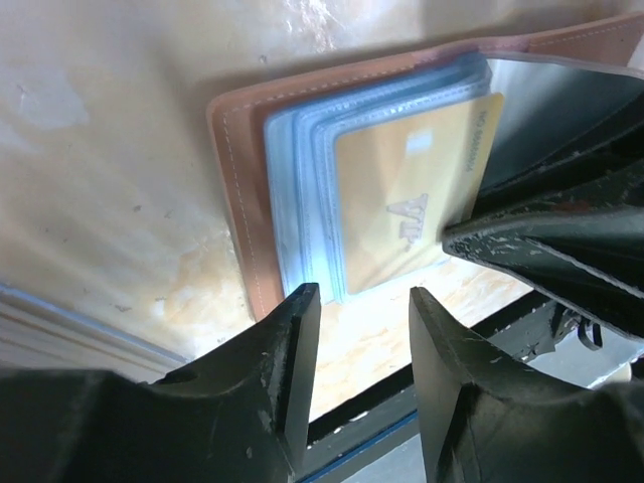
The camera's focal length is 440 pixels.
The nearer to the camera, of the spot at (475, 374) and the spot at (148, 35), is the spot at (475, 374).
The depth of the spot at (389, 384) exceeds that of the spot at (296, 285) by 15 cm.
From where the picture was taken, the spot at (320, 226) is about 14 cm away.
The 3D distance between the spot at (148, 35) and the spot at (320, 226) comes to 7 cm.
